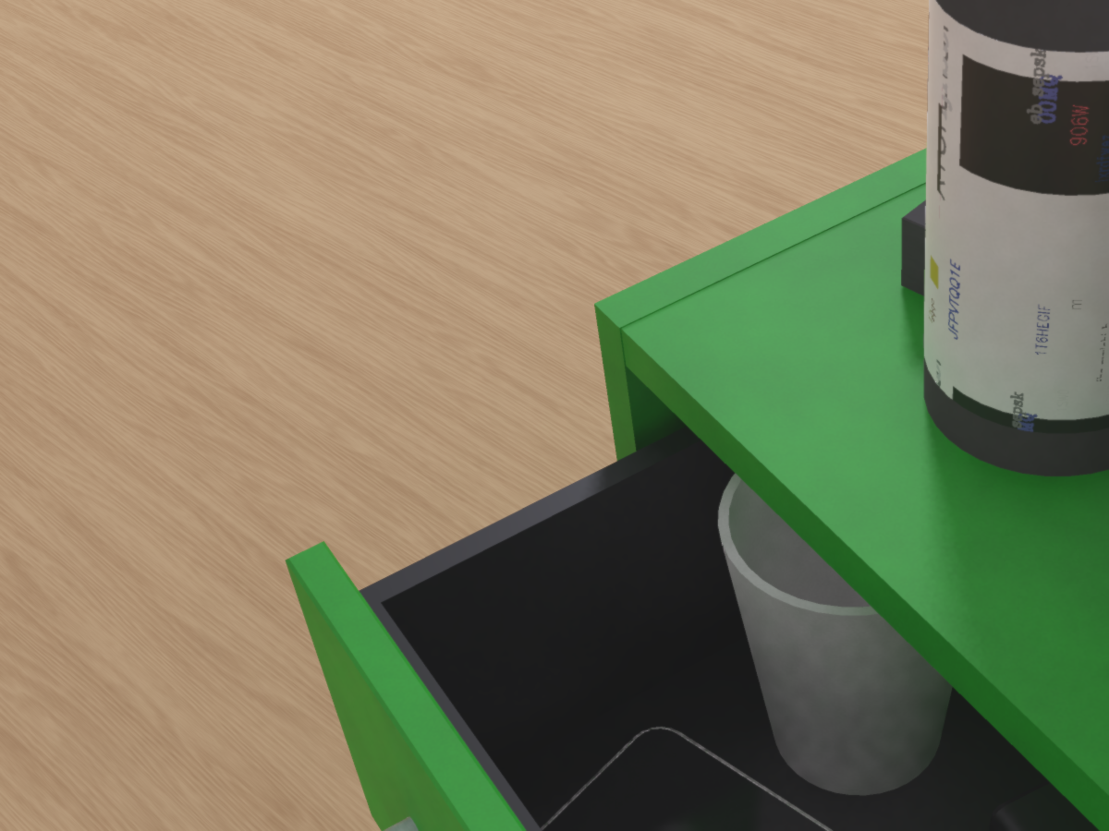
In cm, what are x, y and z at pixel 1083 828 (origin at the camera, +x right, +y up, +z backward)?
(15.1, -11.8, -50.3)

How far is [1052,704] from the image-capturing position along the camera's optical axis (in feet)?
1.296

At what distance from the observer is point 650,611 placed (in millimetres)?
564

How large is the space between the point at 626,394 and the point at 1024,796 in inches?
6.52

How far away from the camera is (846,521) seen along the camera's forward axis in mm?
444

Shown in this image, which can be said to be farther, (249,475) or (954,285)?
(249,475)

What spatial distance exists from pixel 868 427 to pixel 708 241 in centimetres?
56.5

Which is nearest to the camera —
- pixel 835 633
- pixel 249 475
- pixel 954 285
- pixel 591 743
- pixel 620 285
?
pixel 954 285

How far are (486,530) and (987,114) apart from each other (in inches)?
7.83

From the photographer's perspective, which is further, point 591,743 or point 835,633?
point 591,743

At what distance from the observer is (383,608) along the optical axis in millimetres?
496

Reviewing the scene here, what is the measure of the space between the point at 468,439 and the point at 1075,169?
0.567m

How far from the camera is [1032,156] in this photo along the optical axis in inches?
15.16

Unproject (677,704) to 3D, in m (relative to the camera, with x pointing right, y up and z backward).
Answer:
(0.041, -0.095, -0.580)

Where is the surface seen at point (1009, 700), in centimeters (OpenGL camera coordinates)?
(10.3, -6.4, -39.7)

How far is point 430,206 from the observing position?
3.565 ft

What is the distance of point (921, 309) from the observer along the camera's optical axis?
50.1 centimetres

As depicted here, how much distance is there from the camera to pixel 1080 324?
41.2 cm

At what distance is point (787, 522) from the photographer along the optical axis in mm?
465

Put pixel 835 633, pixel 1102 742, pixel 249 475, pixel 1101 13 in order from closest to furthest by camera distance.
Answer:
pixel 1101 13
pixel 1102 742
pixel 835 633
pixel 249 475

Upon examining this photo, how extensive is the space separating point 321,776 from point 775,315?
36.6 centimetres

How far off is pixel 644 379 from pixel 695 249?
516mm
